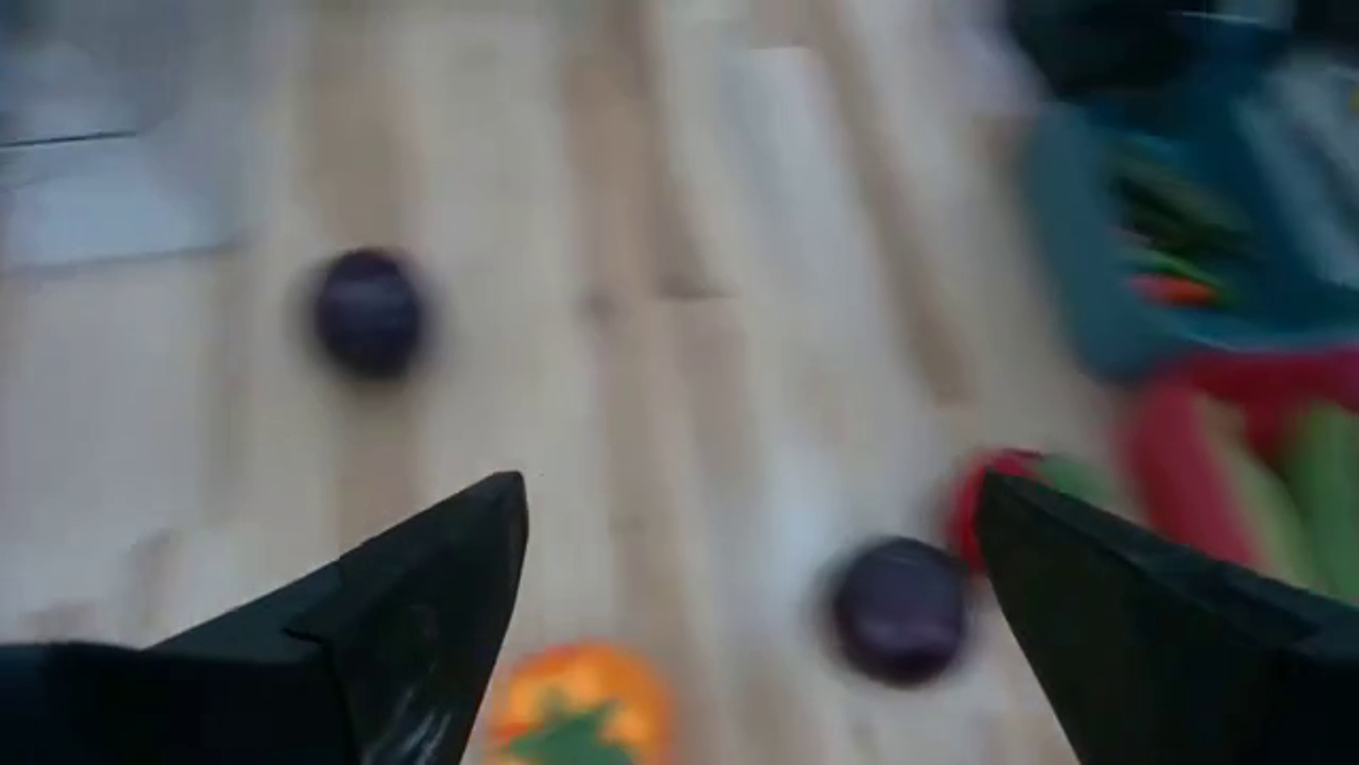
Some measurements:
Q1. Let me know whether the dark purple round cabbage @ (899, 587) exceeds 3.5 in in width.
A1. no

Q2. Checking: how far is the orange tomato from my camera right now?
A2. 10.1 in

